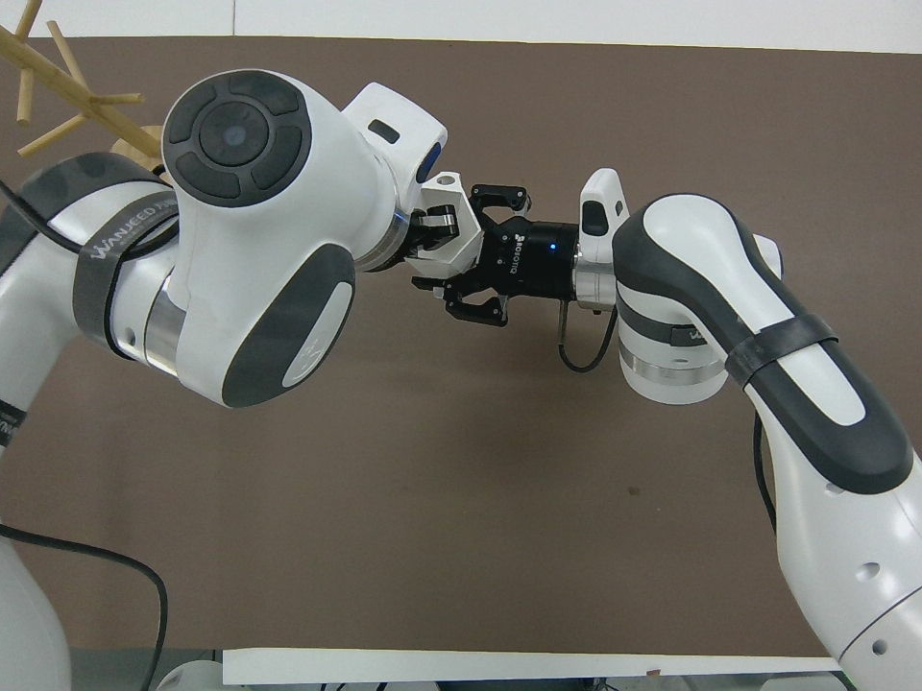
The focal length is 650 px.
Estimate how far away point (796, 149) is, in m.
0.88
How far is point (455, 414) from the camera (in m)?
0.84
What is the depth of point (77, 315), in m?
0.35
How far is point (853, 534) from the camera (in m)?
0.36
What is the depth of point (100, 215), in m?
0.34
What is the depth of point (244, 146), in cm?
30.2
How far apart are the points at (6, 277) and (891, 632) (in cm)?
49.9
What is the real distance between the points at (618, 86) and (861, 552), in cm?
69.9
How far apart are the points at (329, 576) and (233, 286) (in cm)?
60.4
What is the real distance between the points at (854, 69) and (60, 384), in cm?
112.7
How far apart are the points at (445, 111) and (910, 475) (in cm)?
71.8
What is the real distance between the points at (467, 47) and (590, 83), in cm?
17.3
